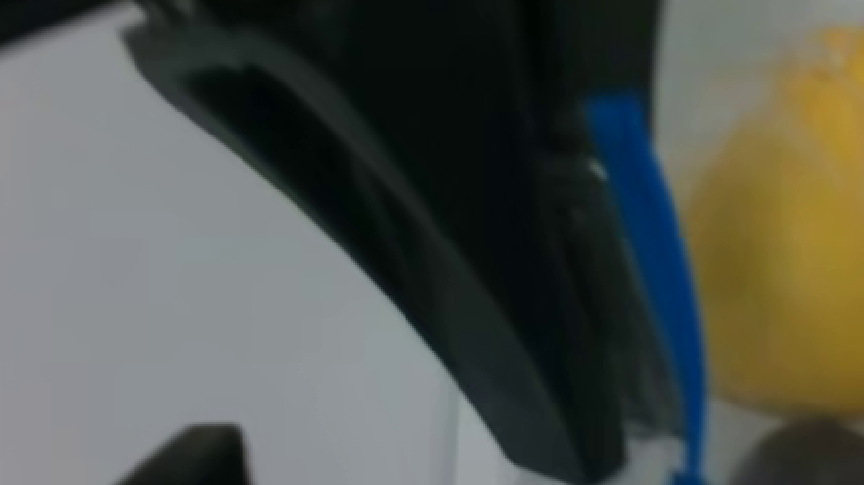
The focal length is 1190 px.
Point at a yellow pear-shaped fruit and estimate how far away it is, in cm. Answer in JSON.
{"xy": [817, 246], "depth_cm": 24.1}
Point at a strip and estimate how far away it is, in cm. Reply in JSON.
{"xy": [654, 283], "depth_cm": 12.9}
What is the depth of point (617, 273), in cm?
13.6
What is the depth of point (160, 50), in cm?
13.3
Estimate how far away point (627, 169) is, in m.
0.126
